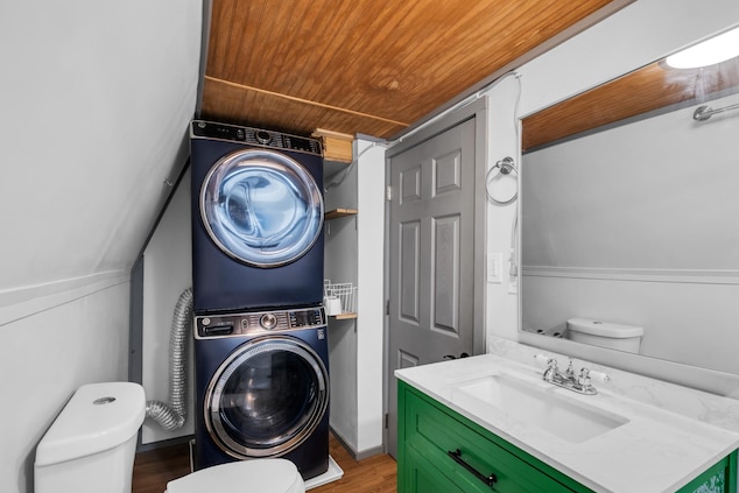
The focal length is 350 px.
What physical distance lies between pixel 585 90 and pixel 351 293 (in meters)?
1.74

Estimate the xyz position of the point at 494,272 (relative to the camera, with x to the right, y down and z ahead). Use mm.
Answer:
(611, 125, 1705)

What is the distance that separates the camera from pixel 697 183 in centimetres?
109

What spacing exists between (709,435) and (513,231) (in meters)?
0.93

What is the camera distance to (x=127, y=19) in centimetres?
73

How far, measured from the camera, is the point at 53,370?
3.48ft

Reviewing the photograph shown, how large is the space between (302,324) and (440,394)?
104 cm

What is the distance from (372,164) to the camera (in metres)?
2.49

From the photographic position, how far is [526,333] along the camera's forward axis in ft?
5.13

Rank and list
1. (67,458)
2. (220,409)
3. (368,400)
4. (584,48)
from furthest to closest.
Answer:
(368,400) > (220,409) > (584,48) > (67,458)

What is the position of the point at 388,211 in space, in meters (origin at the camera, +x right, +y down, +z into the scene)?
(0.14, -0.25, 2.49)

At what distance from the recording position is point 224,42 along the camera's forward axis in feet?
4.69

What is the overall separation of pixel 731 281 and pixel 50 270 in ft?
6.39

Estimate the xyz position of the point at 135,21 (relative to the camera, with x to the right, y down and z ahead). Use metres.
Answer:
(-0.51, -0.49, 0.77)

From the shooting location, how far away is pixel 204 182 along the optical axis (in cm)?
185

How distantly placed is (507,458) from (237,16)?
1.71 m

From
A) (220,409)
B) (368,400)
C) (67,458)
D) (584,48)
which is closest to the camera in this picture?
(67,458)

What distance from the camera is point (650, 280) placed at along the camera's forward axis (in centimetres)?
119

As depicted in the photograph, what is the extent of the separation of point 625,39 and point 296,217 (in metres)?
1.68

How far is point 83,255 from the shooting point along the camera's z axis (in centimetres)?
122

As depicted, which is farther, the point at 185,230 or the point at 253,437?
the point at 185,230

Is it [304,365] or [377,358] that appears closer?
[304,365]

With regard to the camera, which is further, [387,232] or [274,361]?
[387,232]
